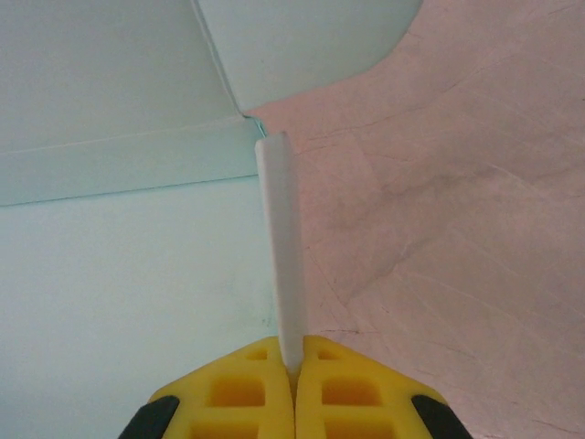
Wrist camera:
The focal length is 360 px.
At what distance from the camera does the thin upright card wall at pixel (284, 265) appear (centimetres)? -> Along the camera's viewing axis, the thin upright card wall at pixel (284, 265) is 7.7 centimetres out.
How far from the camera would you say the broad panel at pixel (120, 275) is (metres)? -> The distance between the lens and the broad panel at pixel (120, 275) is 0.132 metres.
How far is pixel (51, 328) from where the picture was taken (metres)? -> The distance from the camera to pixel (51, 328) is 0.138 metres.
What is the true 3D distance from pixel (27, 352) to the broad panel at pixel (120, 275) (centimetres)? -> distance from pixel (27, 352) to the broad panel at pixel (120, 275) is roughly 5.2 centimetres
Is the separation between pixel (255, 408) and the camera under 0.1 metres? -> Yes.
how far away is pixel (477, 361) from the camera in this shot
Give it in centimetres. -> Relative to the camera, pixel (477, 361) sits at a depth of 16.8 centimetres.
